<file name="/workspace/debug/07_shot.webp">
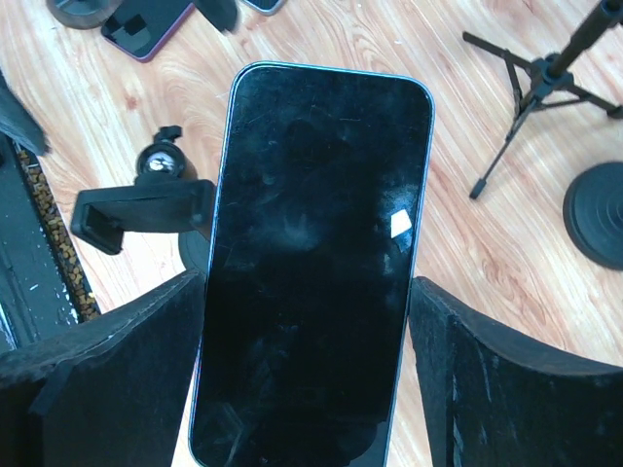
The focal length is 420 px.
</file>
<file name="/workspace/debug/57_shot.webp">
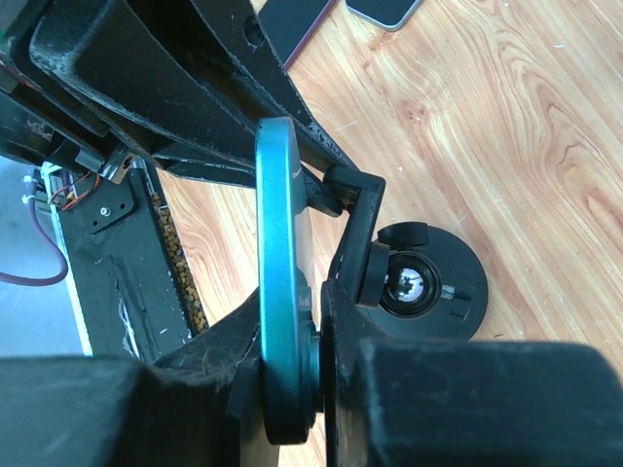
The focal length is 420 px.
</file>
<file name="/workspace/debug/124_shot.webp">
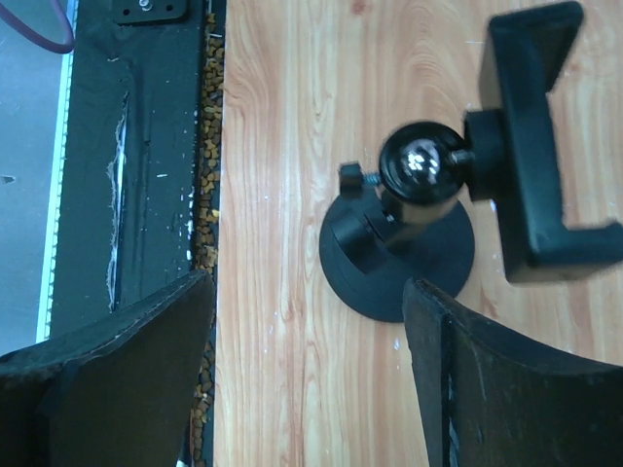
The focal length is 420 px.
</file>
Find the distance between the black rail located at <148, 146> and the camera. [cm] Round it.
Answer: About 36 centimeters.
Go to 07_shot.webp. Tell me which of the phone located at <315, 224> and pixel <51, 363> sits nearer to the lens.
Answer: Pixel <51, 363> is nearer.
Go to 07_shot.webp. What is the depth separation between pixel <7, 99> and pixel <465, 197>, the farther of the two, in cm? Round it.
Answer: About 30 centimeters.
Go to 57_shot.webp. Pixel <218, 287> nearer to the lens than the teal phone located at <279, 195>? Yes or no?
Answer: No.
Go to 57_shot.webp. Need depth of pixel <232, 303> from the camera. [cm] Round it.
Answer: That's 42 centimeters.
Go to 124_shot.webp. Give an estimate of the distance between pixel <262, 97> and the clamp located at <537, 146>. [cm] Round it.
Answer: 28 centimeters
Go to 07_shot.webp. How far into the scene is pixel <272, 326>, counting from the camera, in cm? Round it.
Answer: Its depth is about 14 centimeters.
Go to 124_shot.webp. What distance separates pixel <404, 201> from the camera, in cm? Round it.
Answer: 12 centimeters.
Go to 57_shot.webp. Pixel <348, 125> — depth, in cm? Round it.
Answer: 41 centimeters or so.
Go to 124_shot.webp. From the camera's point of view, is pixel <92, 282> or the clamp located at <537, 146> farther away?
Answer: Pixel <92, 282> lies farther out.
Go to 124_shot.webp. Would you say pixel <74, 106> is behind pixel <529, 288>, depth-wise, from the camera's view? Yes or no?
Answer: Yes.
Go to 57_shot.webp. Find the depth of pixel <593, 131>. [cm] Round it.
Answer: 34 centimeters, roughly.
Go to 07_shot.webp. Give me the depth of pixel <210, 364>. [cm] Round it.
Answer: Roughly 14 centimeters from the viewpoint.
